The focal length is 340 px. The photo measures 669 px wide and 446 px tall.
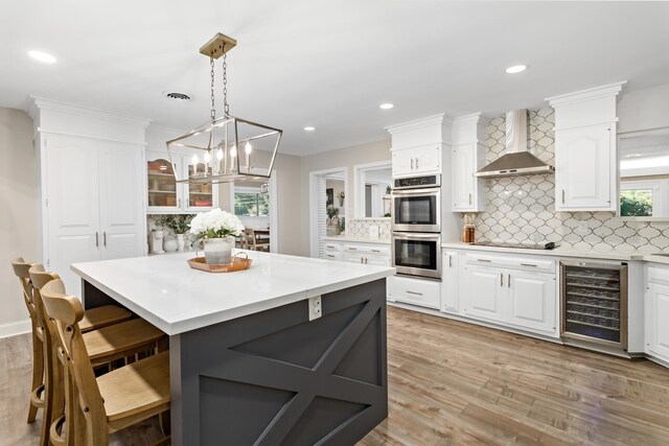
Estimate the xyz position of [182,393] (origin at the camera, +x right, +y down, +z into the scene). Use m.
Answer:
(-0.53, 0.59, 1.18)

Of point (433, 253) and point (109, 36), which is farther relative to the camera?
point (433, 253)

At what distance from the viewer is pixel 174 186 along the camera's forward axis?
15.3 ft

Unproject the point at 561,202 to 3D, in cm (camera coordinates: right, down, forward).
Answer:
(237, -22, 352)

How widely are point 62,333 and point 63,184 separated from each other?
3186 millimetres

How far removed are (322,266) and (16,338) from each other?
375 cm

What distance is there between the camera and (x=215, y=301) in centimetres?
139

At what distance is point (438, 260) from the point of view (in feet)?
13.8

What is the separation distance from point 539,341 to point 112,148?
17.0 feet

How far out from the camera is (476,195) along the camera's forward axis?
4152 millimetres

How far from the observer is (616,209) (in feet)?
10.7

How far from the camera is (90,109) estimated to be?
12.3 feet

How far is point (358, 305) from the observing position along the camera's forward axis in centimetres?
196

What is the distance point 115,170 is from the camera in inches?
156

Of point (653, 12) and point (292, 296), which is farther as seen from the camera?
point (653, 12)

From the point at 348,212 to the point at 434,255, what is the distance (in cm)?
207

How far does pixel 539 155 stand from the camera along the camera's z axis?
390cm

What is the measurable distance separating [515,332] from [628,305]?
3.40 feet

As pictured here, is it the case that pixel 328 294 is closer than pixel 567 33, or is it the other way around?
pixel 328 294

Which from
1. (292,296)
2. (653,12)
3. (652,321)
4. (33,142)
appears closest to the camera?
(292,296)

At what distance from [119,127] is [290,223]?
10.6 ft

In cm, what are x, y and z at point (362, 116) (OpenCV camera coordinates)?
(34, -133, 420)

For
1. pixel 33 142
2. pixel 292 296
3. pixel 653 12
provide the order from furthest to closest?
1. pixel 33 142
2. pixel 653 12
3. pixel 292 296
